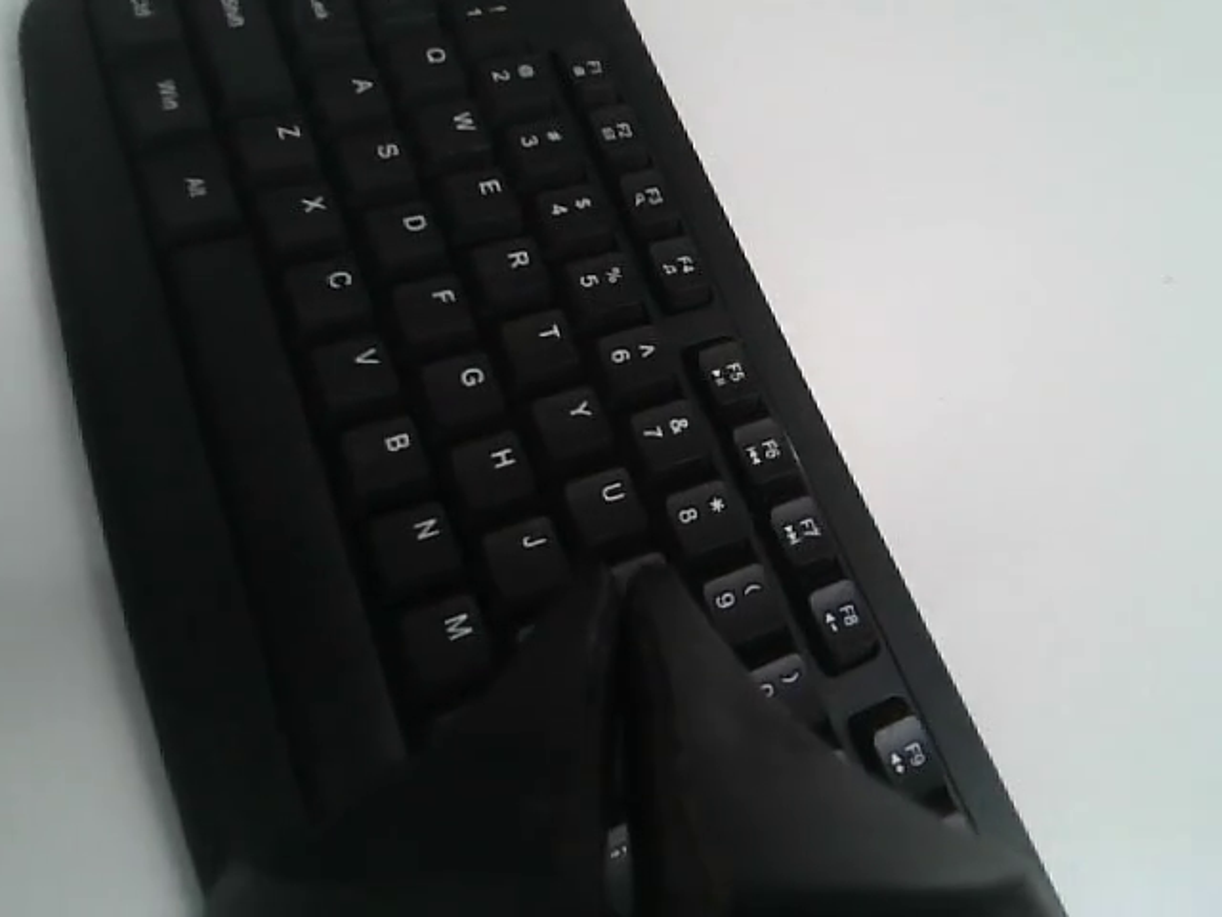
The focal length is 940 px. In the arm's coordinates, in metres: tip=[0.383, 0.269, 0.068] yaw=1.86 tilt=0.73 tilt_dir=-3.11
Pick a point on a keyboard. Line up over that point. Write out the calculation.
Keyboard: pixel (426, 344)
Spot straight below the gripper: (519, 709)
Offset right in the picture ≈ -0.026 m
Offset up in the picture ≈ 0.071 m
Picture right, in the arm's axes = (cos(yaw), sin(yaw)) = (cos(1.86), sin(1.86)) = (-0.285, 0.958)
Picture up, in the arm's axes = (-sin(yaw), cos(yaw)) = (-0.958, -0.285)
Move = offset right × picture right + offset up × picture up = -0.026 × (-0.285, 0.958) + 0.071 × (-0.958, -0.285) = (-0.061, -0.045) m
New position = tip + move = (0.383, 0.269) + (-0.061, -0.045) = (0.322, 0.224) m
Distance to move = √((-0.061)² + (-0.045)²) = 0.076 m
Lined up to begin with (within 0.02 m)? 0.076 ≥ 0.02, so no
